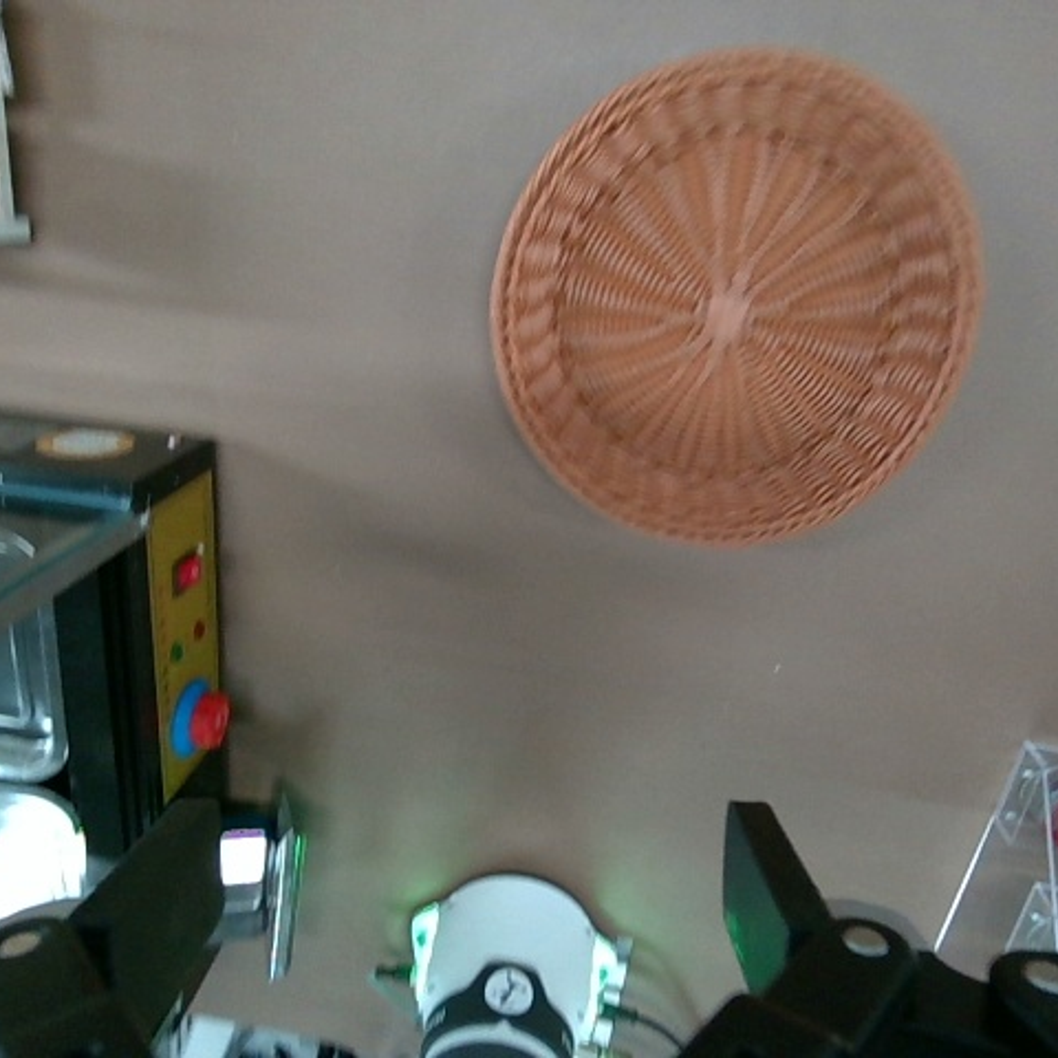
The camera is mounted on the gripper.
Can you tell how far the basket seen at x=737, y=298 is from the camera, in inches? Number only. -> 21.8
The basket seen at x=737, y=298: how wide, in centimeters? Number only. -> 28.8
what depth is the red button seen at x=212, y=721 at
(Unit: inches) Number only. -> 25.1
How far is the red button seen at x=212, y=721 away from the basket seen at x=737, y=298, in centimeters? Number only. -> 48.2
